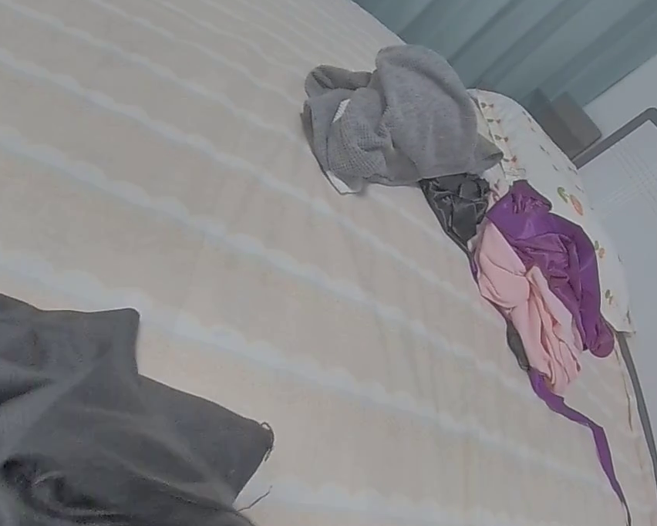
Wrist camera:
- distance between the point at column 312, row 314 and the point at column 584, row 463 (centimeters): 46.1
- estimated 3D distance, the point at column 550, row 434 to the point at column 186, row 209 (centimeters): 45.9
- farther from camera (the point at column 550, row 434 vs the point at column 186, row 209): point at column 550, row 434
- depth of the point at column 584, row 463 (centimeters): 45.3
- farther item, the point at column 312, row 314 vs the point at column 25, row 493: point at column 312, row 314
- nearest to cam (the point at column 439, row 22|the point at column 374, row 484): point at column 374, row 484
- the point at column 439, row 22 to the point at column 374, row 484 straight line (centimeters): 155.4
